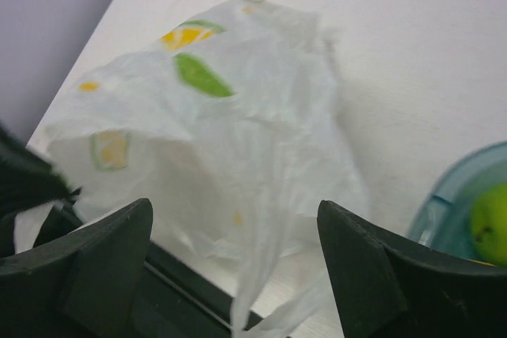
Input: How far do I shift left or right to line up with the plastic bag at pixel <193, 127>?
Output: 2.9 cm to the left
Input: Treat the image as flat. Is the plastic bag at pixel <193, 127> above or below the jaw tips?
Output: above
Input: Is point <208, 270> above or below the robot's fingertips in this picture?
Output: below
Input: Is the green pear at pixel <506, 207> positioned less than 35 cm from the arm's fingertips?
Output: yes
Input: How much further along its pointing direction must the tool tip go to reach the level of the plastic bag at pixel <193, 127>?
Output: 7.6 cm
